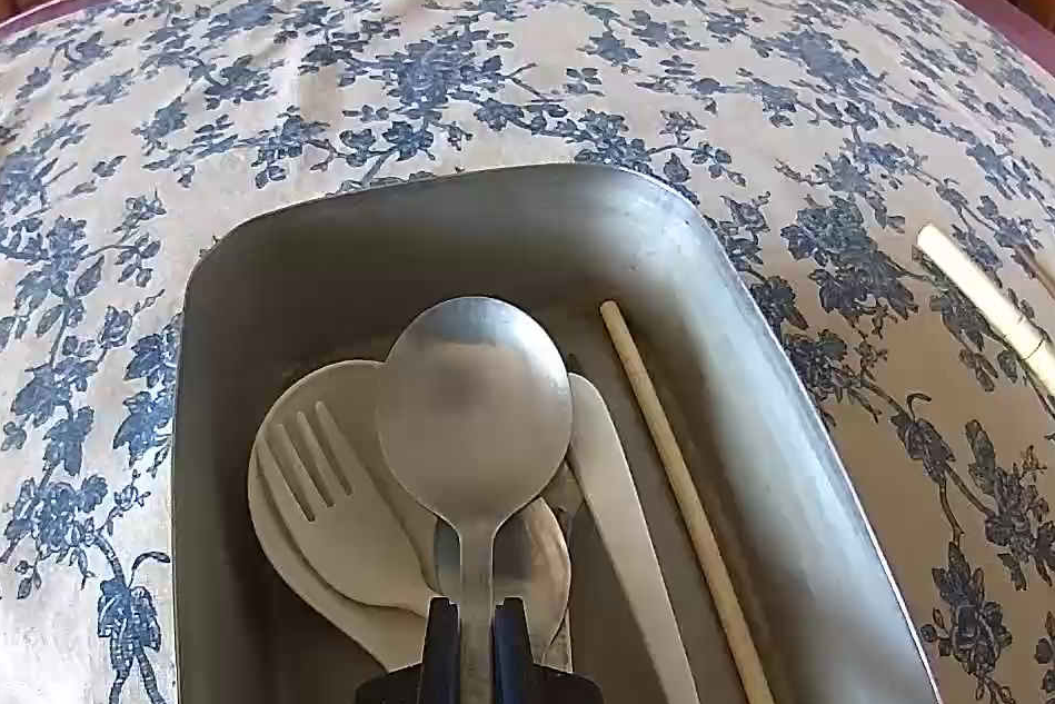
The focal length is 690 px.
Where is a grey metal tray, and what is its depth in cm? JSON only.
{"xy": [301, 287], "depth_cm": 16.8}
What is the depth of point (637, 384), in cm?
18.3
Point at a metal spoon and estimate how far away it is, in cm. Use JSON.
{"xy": [475, 388], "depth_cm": 14.7}
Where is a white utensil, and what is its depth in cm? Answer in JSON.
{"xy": [598, 458], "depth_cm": 15.3}
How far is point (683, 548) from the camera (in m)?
0.162
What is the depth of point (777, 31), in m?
0.337
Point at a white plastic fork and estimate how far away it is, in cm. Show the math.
Location: (332, 508)
Endpoints: (276, 421), (393, 607)
Size in the image = √((393 − 276)² + (607 − 421)²) = 220 px
True size ≈ 4.9 cm
Distance = focal length × true size / size in the image = 690 × 4.9 / 220 = 15.4 cm
